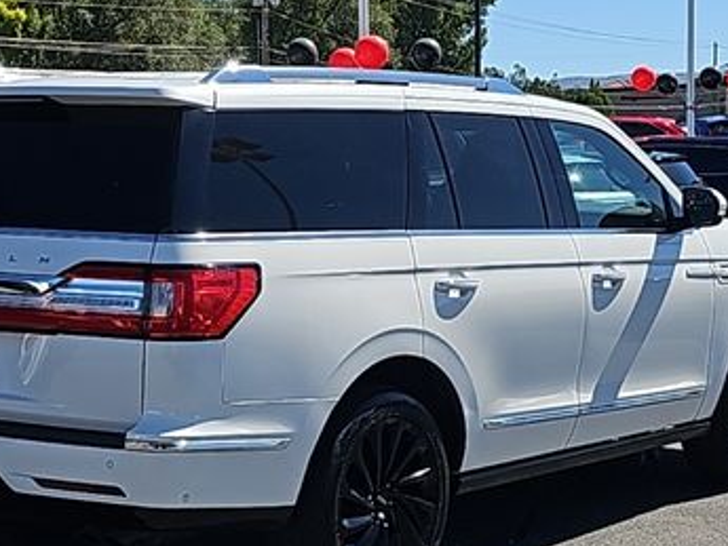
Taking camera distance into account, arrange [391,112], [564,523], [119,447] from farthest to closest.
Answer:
[564,523]
[391,112]
[119,447]

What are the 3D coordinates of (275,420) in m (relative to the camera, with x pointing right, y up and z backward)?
(-0.29, -0.48, -5.47)

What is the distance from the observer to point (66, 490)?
532cm

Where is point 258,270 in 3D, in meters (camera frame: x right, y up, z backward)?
(-0.34, 0.01, -5.45)

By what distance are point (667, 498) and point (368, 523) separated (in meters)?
2.51

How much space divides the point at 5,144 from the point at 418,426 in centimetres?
178

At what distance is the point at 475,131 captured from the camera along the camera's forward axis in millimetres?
6692

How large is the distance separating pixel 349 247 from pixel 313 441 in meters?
0.70

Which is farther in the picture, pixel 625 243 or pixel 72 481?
pixel 625 243

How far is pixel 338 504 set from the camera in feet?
18.9

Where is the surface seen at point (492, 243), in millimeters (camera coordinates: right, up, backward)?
(498, 114, -6489)

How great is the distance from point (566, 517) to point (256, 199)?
2739mm

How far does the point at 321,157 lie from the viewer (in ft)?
19.6

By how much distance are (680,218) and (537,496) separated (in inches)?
59.0

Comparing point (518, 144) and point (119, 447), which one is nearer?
point (119, 447)

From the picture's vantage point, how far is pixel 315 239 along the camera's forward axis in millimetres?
5720

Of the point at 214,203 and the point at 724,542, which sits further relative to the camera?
the point at 724,542

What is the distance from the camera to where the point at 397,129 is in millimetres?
6299

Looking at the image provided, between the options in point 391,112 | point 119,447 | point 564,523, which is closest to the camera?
point 119,447

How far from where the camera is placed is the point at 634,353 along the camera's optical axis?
7.23 meters

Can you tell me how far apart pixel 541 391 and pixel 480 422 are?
16.6 inches

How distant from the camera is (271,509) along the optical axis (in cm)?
552

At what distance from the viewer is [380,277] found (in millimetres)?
5907
